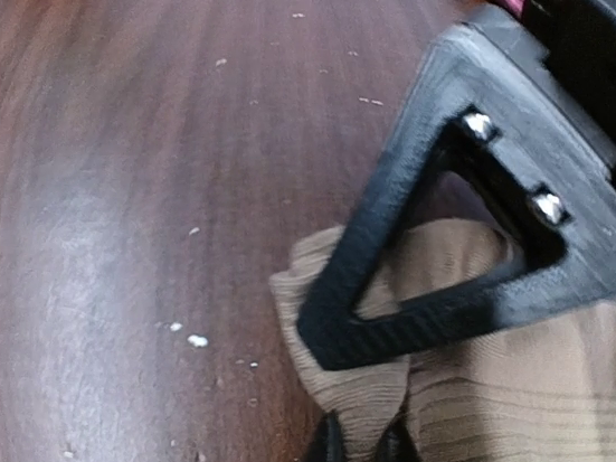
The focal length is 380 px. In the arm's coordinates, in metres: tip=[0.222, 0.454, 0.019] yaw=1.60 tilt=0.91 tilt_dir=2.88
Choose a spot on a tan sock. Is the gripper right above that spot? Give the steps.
Tan sock: pixel (534, 402)
Going straight down, the gripper lands at: (355, 427)
Error right in the picture ≈ 0.070 m
Error up in the picture ≈ 0.001 m
Picture right, in the arm's axes = (cos(yaw), sin(yaw)) = (cos(1.60), sin(1.60)) = (-0.029, 1.000)
Picture up, in the arm's axes = (-sin(yaw), cos(yaw)) = (-1.000, -0.029)
Move = error right * picture right + error up * picture up = 0.070 * (-0.029, 1.000) + 0.001 * (-1.000, -0.029) = (-0.003, 0.070) m
Goal = tip + move = (0.222, 0.454) + (-0.003, 0.070) = (0.219, 0.524) m
Distance to move = sqrt((-0.003)^2 + 0.070^2) = 0.070 m
Lined up (within 0.02 m)? 0.070 >= 0.02, so no
